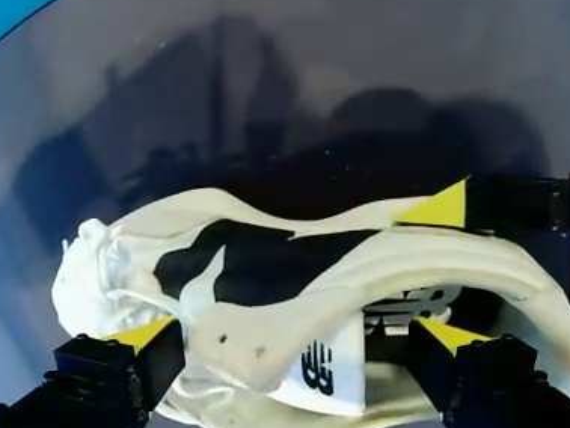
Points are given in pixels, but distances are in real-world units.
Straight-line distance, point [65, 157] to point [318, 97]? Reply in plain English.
The straight-line distance between point [65, 157] and point [318, 97] is 20.1 cm.
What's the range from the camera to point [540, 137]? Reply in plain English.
The distance from the camera to point [540, 137] is 14.9 cm.
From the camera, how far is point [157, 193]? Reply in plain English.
The camera depth at point [157, 193] is 19.9 cm.
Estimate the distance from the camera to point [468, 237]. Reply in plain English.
Point [468, 237] sits 11.2 cm from the camera.
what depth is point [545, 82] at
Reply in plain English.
The estimated depth of point [545, 82] from the camera is 14.1 cm.
